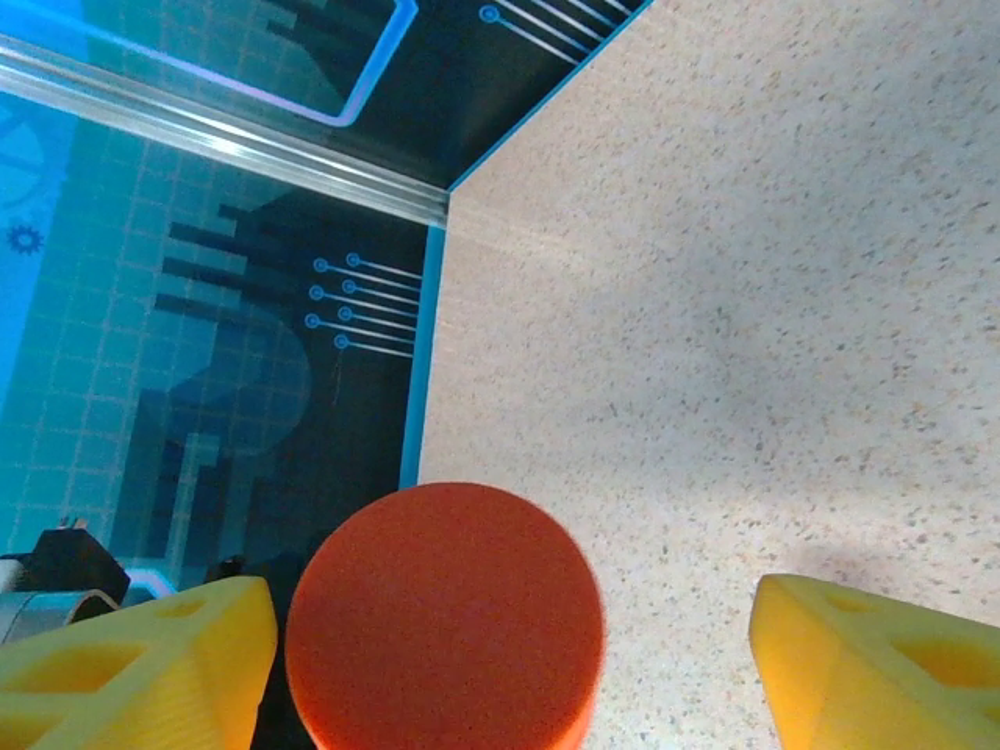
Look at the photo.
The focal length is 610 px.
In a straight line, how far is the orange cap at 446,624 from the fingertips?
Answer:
1.0 centimetres
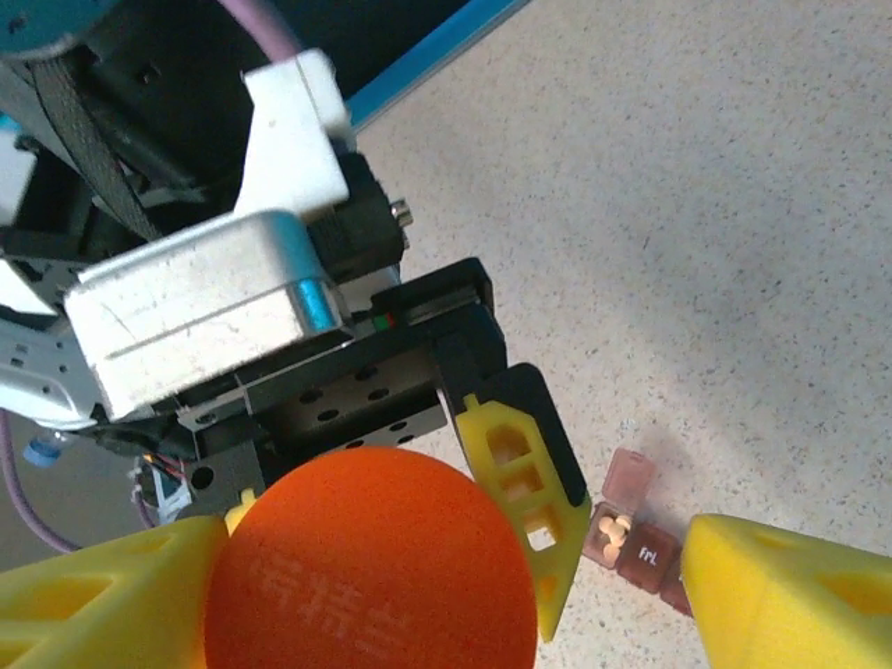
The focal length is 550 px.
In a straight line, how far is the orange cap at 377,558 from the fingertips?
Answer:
1.8 centimetres
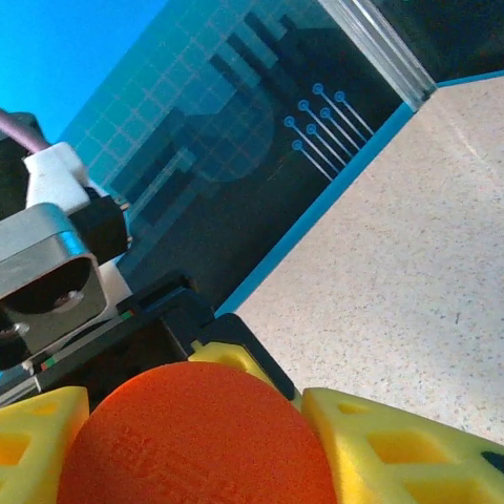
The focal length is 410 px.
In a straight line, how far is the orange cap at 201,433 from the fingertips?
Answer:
2.0 centimetres
